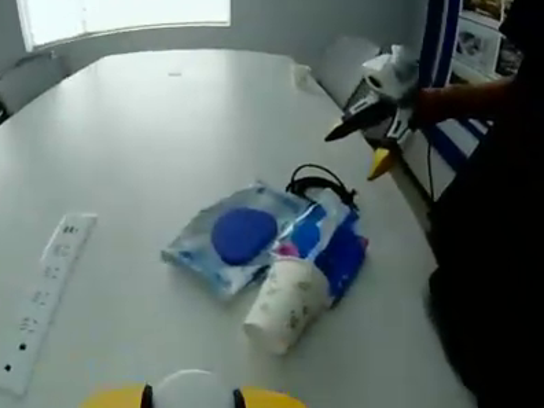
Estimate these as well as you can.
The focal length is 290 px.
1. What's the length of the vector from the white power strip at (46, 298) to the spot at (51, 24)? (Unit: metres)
Roughly 2.885 m.
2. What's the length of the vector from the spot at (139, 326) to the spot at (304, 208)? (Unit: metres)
Roughly 0.288 m.
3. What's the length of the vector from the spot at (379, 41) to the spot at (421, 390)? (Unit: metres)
Roughly 2.403 m.
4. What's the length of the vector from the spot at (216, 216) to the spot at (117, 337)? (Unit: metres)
Roughly 0.216 m.
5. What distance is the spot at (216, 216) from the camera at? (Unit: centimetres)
About 41.6 cm.
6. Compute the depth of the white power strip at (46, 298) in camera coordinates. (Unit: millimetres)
289 mm from the camera.
